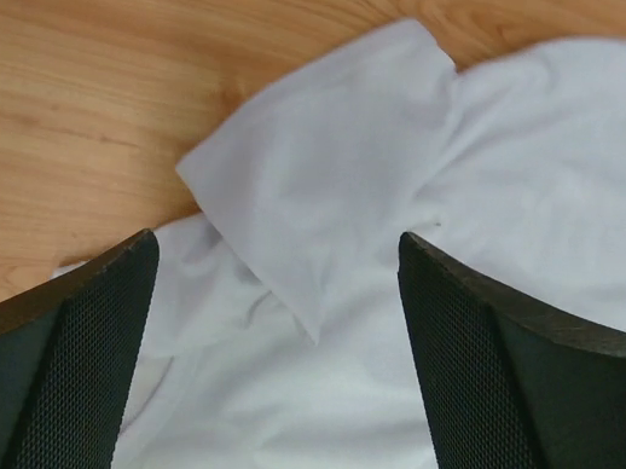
(1) How far must the jaws travel forward to reach the level of the white cloth at x=517, y=161?
Solution: About 12.2 centimetres.
(2) How much left-right adjustment before the fingers are lined up with the white cloth at x=517, y=161?
Solution: Just about 15.0 centimetres right.
